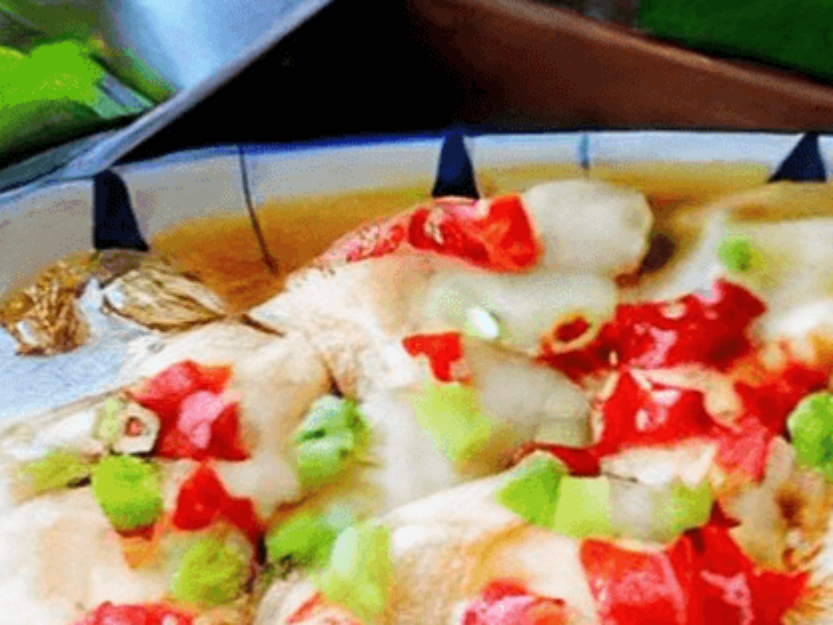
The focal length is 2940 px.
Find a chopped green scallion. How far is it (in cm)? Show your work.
Pixel: (358, 570)
Opposite edges: (354, 616), (364, 522)
Apparent size = sqrt((364 - 354)^2 + (616 - 522)^2) = 95 px
True size: about 1.2 cm
Distance = focal length * true size / apparent size = 2940 * 1.2 / 95 = 37.1 cm
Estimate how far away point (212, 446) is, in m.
0.383
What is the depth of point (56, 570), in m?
0.365
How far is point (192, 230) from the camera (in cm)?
45.1
